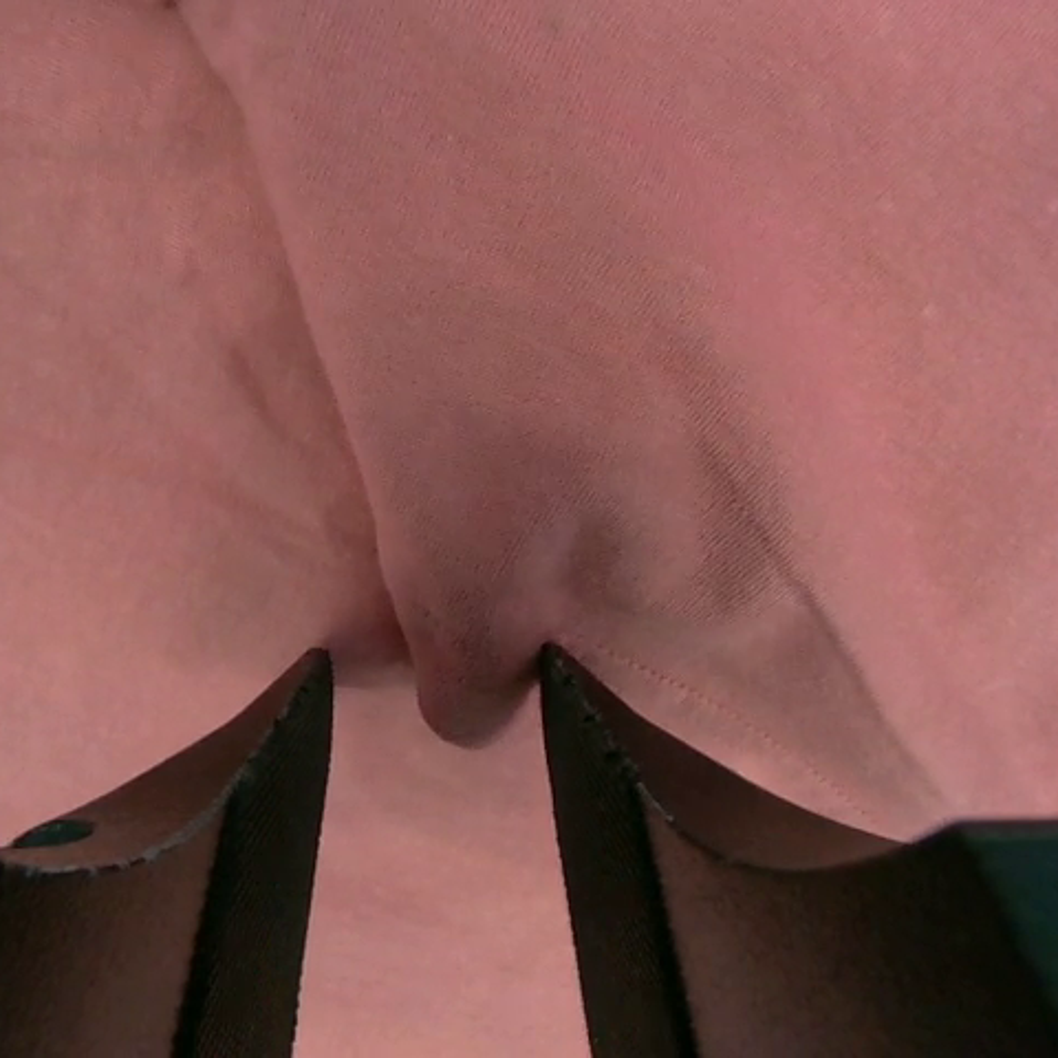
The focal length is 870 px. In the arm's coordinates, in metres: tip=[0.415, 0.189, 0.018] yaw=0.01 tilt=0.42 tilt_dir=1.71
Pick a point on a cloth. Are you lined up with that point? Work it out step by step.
Cloth: at (188, 342)
Spot straight below the gripper: (439, 646)
Gap right in the picture: about -0.036 m
Gap up in the picture: about 0.052 m
Picture right, in the arm's axes = (cos(yaw), sin(yaw)) = (cos(0.01), sin(0.01)) = (1.000, 0.010)
Picture up, in the arm's axes = (-sin(yaw), cos(yaw)) = (-0.010, 1.000)
Move = gap right * picture right + gap up * picture up = -0.036 * (1.000, 0.010) + 0.052 * (-0.010, 1.000) = (-0.037, 0.052) m
Target = tip + move = (0.415, 0.189) + (-0.037, 0.052) = (0.378, 0.241) m
Length of the move = sqrt((-0.037)^2 + 0.052^2) = 0.064 m
Lined up (within 0.02 m)? 0.064 >= 0.02, so no
